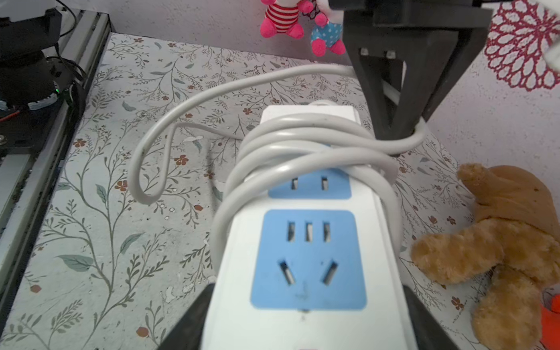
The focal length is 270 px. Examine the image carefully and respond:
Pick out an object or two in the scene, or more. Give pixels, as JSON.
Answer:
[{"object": "cord", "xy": [313, 125]}]

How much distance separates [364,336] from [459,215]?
0.505 m

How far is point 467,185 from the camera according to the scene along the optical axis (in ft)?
1.365

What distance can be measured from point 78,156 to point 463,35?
44.4 centimetres

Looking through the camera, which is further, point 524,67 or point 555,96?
point 524,67

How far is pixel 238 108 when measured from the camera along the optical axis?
52.4 centimetres

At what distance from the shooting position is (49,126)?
1.298 ft

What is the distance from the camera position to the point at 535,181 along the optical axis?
414 mm

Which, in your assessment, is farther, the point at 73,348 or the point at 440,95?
the point at 73,348

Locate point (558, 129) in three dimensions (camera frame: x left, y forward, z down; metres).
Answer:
(-0.501, 0.426, -0.075)

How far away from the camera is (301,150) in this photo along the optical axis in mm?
110

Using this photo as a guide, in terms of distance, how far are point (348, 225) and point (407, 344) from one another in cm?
3.5

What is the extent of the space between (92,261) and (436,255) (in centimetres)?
40.4

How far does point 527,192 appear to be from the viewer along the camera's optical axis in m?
0.384

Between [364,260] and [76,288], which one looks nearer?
[364,260]

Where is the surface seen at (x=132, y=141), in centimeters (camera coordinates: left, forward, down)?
(21.3, 41.8, -4.8)

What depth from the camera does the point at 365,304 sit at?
75mm

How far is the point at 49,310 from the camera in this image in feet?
0.916
